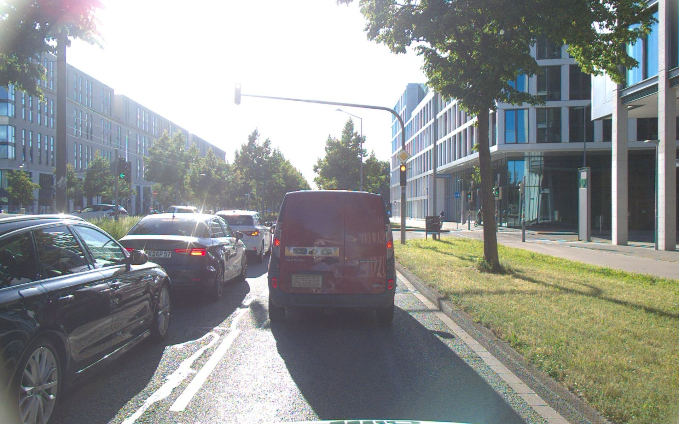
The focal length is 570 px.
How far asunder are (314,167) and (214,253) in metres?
60.8

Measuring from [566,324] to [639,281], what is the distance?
23.4 ft

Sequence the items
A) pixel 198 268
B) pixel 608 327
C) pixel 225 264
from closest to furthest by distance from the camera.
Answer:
pixel 608 327 → pixel 198 268 → pixel 225 264

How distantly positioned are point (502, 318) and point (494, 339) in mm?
851

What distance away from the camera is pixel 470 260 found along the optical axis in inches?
650

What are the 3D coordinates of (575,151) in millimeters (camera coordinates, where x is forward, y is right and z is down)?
(50130, 20243, -4755)

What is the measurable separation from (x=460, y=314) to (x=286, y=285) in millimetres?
2592

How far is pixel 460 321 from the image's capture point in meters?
8.12

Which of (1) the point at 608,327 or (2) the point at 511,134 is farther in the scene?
(2) the point at 511,134

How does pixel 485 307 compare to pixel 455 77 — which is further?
pixel 455 77

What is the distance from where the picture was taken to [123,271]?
5.54 metres

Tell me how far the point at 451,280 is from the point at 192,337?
20.1 feet

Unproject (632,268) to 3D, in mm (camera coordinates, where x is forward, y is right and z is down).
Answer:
(17243, 8688, 1714)

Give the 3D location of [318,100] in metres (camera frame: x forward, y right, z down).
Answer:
(23.53, -1.09, -4.25)

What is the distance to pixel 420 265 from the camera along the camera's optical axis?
48.0 ft

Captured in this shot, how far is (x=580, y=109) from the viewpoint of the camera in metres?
48.4

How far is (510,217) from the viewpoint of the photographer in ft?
178

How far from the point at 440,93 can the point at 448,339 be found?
856 centimetres

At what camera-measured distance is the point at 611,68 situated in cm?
1234

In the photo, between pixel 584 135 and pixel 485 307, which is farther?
pixel 584 135

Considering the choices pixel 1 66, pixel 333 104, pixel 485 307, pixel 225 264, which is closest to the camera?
pixel 485 307

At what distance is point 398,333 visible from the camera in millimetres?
7264

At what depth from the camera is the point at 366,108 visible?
23.7 meters
